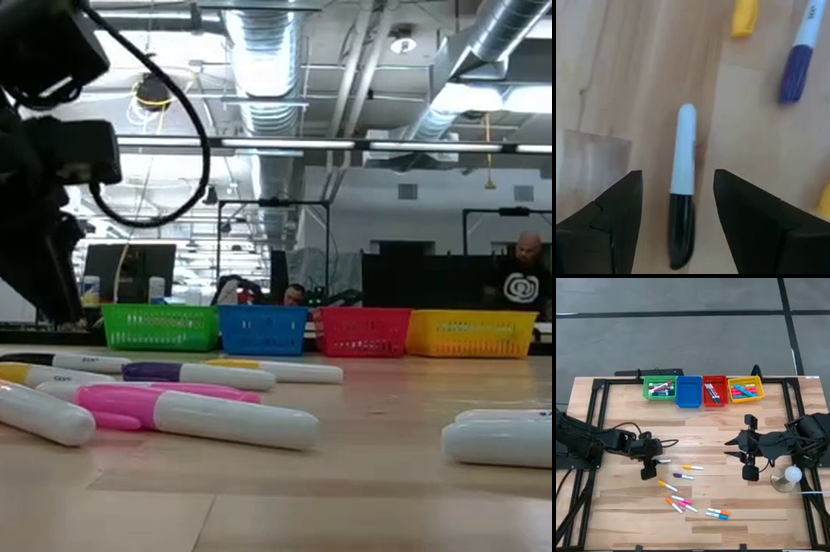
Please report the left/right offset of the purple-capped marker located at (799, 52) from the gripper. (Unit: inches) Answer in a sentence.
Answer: For the fingers to line up with the purple-capped marker located at (799, 52), the hand should shift 2.9 inches right.
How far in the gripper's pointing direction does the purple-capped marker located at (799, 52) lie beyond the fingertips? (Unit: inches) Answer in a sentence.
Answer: The purple-capped marker located at (799, 52) lies ahead of the gripper tips, along the gripper axis, by 2.3 inches.
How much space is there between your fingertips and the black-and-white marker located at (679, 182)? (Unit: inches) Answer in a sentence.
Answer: Measured at the fingertips, my distance to the black-and-white marker located at (679, 182) is 0.9 inches.
